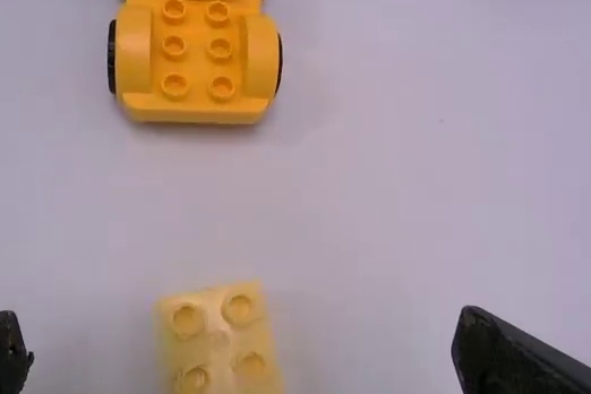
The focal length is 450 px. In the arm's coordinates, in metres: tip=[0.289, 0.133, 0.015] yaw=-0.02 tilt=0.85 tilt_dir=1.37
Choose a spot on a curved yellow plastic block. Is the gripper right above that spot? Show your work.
Curved yellow plastic block: pixel (224, 385)
Spot straight below the gripper: (216, 340)
Offset right in the picture ≈ 0.002 m
Offset up in the picture ≈ -0.012 m
Picture right, in the arm's axes = (cos(yaw), sin(yaw)) = (cos(-0.02), sin(-0.02)) = (1.000, -0.020)
Picture up, in the arm's axes = (-sin(yaw), cos(yaw)) = (0.020, 1.000)
Move = offset right * picture right + offset up * picture up = 0.002 * (1.000, -0.020) + (-0.012) * (0.020, 1.000) = (0.002, -0.012) m
New position = tip + move = (0.289, 0.133) + (0.002, -0.012) = (0.291, 0.121) m
Length of the move = sqrt(0.002^2 + (-0.012)^2) = 0.012 m
Lined up (within 0.02 m)? 0.012 < 0.02, so yes
